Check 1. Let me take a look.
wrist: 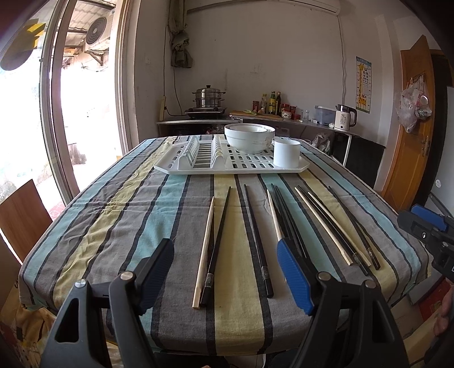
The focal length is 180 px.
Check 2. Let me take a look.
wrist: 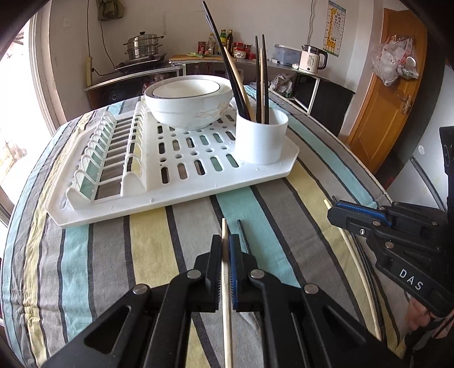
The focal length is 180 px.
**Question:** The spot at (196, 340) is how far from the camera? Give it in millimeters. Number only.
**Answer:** 97

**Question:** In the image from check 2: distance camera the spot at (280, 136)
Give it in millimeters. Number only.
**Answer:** 184

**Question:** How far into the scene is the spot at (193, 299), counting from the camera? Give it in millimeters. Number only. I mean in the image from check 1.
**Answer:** 134

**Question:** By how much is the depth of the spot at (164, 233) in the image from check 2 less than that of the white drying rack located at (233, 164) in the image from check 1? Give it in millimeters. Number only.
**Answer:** 244

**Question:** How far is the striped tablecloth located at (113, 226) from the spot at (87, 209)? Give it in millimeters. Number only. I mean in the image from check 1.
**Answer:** 92

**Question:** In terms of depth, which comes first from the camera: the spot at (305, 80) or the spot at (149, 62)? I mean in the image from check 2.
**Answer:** spot at (149, 62)

